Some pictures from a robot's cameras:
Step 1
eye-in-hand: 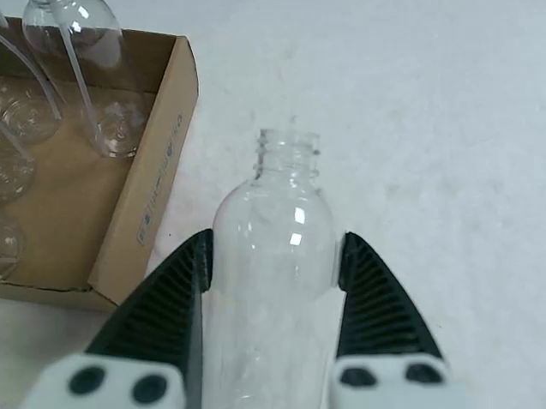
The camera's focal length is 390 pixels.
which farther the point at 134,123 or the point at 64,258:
the point at 134,123
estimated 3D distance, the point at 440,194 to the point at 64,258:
24 cm
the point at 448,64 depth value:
32 cm
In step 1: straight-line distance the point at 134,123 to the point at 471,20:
31 cm
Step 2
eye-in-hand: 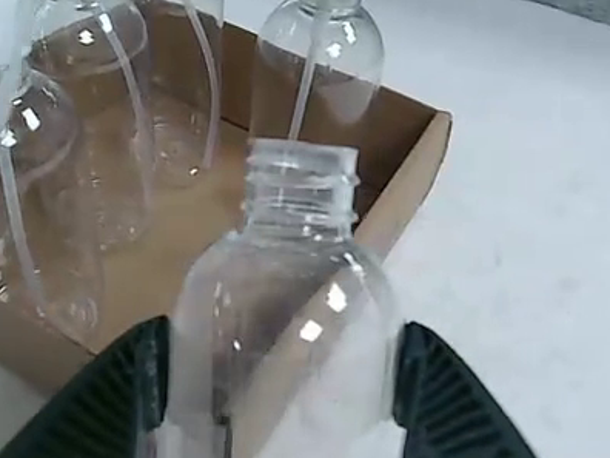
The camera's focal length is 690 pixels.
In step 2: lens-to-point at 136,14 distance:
21 cm
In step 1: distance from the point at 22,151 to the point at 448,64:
33 cm
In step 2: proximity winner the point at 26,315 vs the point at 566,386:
the point at 26,315
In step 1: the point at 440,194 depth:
26 cm
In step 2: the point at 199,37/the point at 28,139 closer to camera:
the point at 28,139
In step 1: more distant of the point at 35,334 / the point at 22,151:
the point at 22,151
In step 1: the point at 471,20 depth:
35 cm
